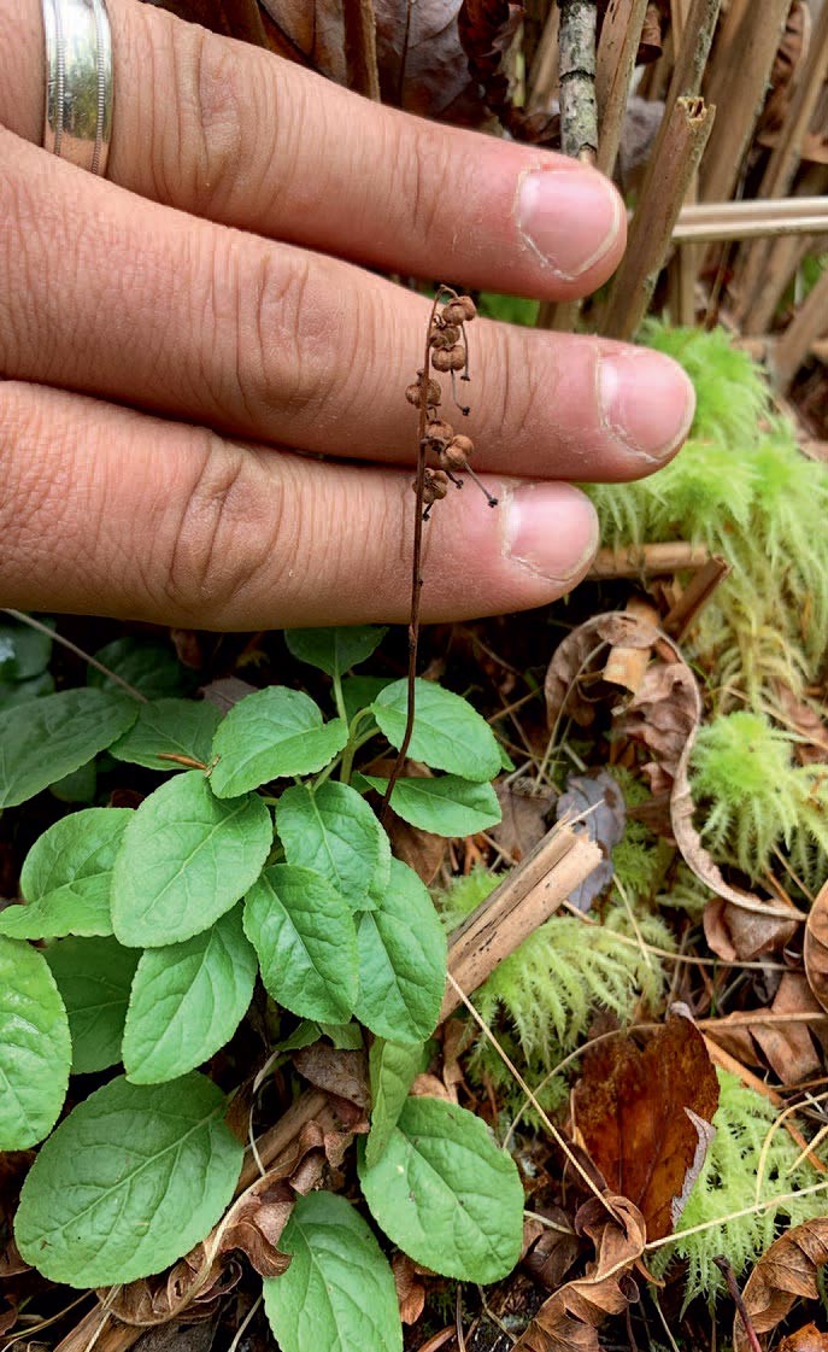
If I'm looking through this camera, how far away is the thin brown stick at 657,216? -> That's 6.8 inches.
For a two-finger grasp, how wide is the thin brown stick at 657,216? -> Best guess: 0.2 inches.
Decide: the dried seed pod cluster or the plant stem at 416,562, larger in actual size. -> Going with the plant stem.
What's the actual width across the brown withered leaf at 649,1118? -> About 0.7 inches.
